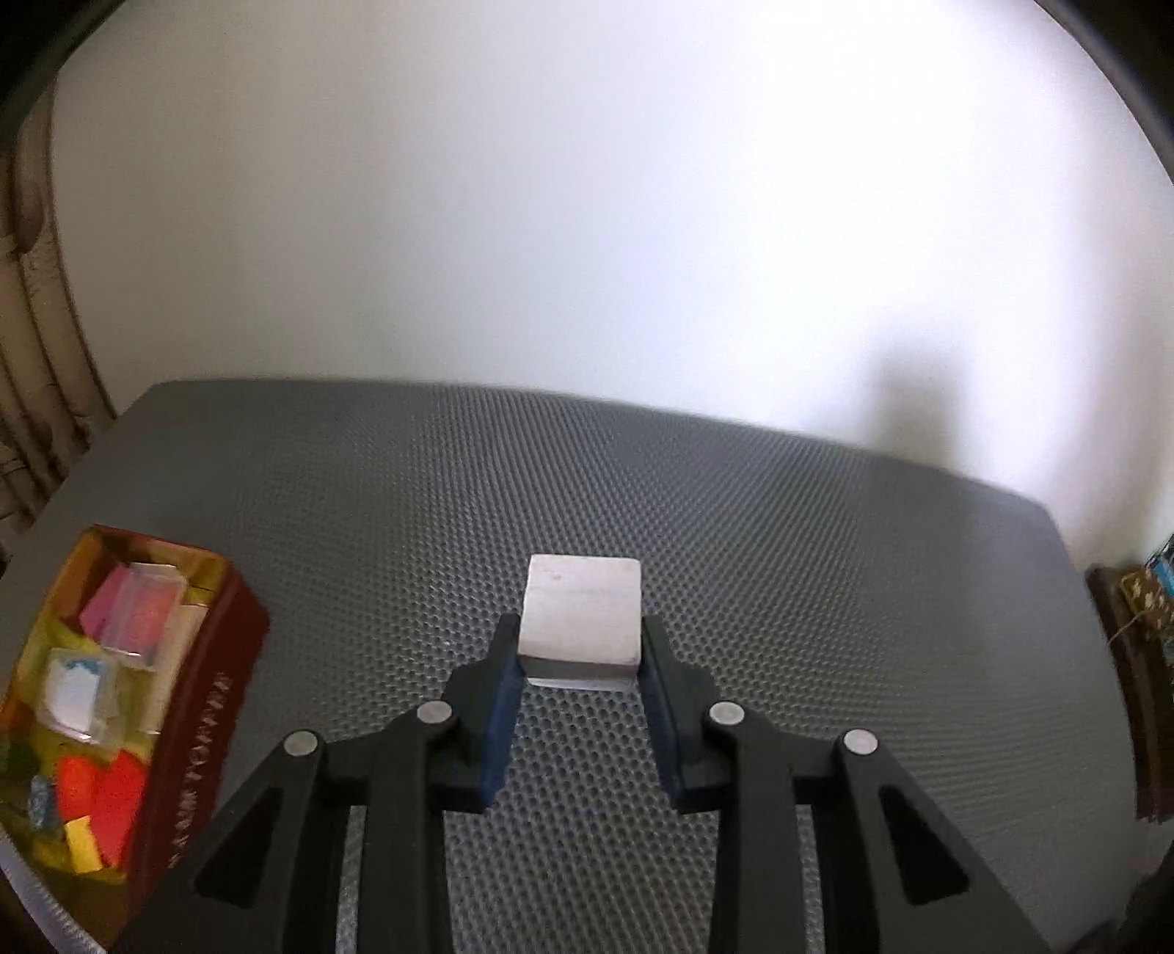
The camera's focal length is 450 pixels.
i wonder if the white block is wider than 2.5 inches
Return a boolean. false
